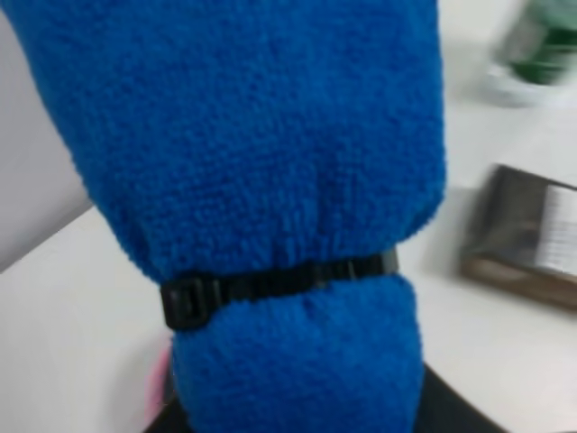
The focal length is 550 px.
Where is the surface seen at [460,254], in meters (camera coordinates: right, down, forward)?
(0.110, 0.026, 0.350)

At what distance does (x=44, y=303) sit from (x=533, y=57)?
36.1 centimetres

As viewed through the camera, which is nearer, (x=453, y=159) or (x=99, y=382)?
(x=99, y=382)

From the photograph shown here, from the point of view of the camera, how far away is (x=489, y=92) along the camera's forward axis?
1.412ft

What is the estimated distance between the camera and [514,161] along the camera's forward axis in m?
0.395

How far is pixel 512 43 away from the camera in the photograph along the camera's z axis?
411 millimetres

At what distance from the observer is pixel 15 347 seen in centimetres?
30.5

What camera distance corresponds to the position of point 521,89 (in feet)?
1.358

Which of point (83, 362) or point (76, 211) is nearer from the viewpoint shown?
point (83, 362)

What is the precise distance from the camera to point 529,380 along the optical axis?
315 mm

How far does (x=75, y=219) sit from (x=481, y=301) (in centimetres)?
25.6

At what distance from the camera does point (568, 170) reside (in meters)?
0.390

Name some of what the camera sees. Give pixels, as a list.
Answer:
- cloth [262,153]
- black tie band [271,284]

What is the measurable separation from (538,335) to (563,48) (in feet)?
0.637

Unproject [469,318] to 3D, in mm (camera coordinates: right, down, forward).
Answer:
(109, 63, 331)

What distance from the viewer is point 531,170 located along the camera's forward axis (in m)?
0.391

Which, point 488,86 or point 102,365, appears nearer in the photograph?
point 102,365

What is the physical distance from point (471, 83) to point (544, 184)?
0.122 metres
